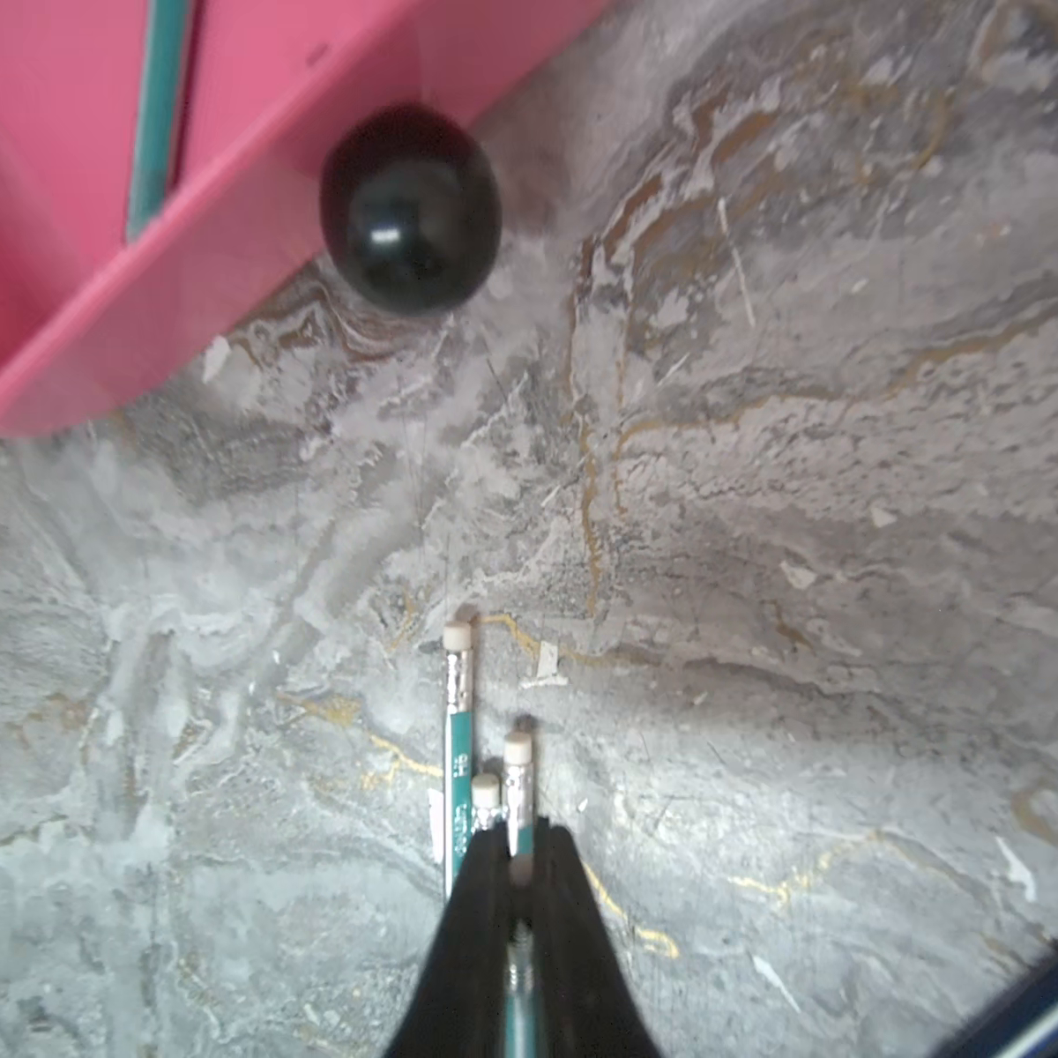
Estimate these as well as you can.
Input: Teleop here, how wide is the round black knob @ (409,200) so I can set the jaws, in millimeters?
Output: 29
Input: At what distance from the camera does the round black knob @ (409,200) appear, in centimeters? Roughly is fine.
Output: 9
